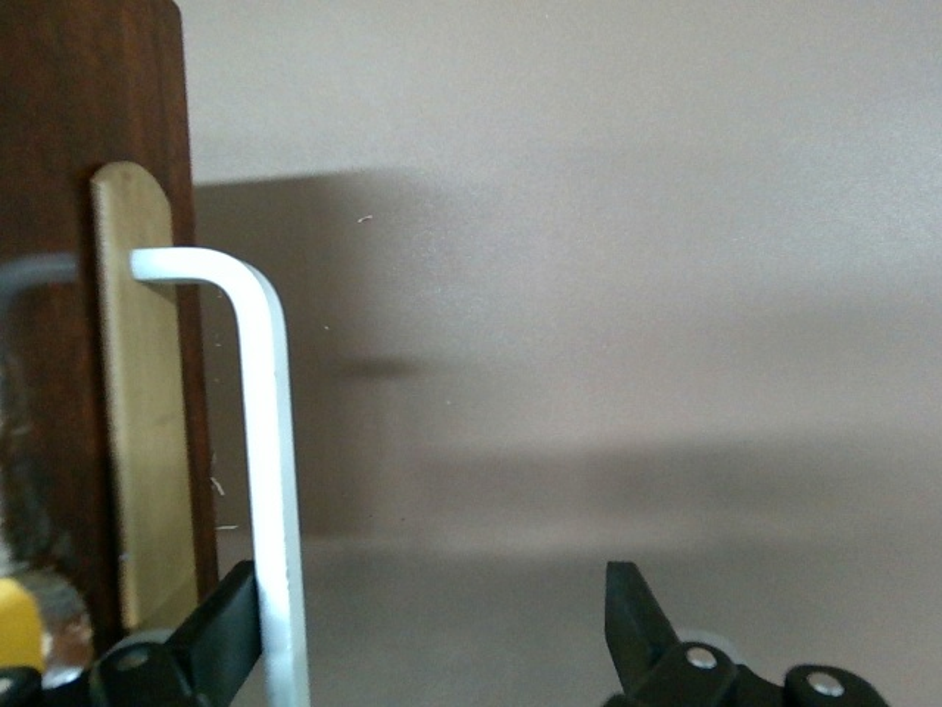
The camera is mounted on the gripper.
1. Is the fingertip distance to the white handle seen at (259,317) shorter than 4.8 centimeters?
no
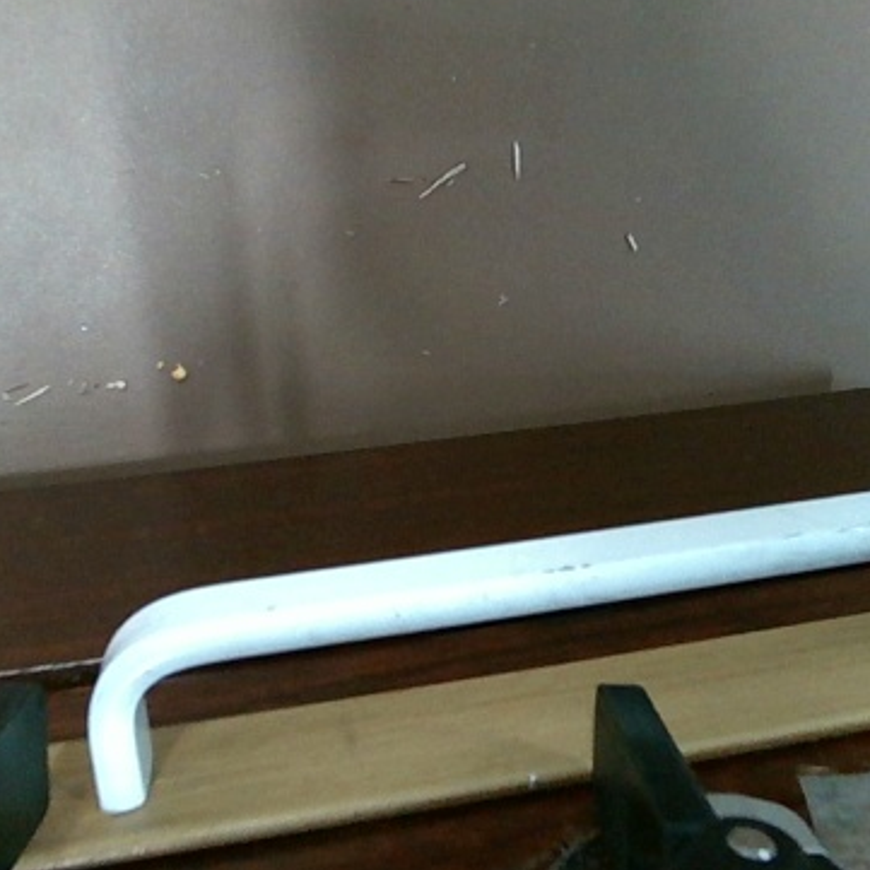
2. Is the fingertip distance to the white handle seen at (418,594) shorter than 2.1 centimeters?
no
